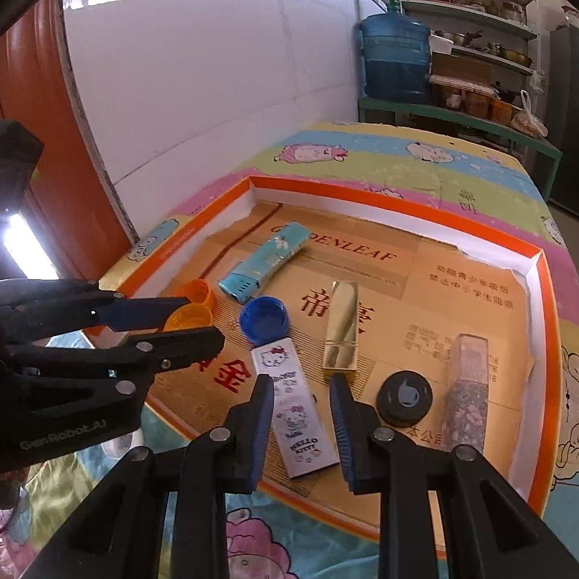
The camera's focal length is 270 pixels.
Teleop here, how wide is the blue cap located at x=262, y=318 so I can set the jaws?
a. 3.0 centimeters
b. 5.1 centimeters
a

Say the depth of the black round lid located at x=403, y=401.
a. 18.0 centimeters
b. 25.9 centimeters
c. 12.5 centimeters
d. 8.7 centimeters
c

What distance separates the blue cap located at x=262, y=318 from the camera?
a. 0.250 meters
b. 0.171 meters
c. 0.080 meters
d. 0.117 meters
b

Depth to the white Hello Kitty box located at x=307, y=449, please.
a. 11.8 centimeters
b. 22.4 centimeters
a

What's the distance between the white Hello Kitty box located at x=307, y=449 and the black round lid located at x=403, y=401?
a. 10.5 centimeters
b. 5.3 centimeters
b

